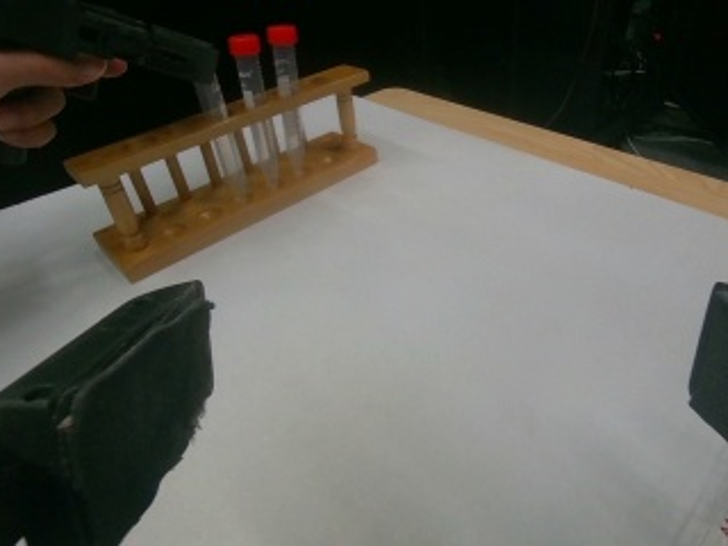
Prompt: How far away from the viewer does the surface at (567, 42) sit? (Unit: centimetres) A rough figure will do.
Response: 136 centimetres.

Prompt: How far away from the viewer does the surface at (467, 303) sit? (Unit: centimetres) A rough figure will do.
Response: 31 centimetres.

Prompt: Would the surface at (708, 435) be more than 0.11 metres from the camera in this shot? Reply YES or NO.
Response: YES.

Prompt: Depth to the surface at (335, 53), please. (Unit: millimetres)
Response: 1430 millimetres.

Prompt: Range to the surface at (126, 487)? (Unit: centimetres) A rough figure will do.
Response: 7 centimetres.

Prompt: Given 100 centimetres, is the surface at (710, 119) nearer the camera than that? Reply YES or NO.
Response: NO.

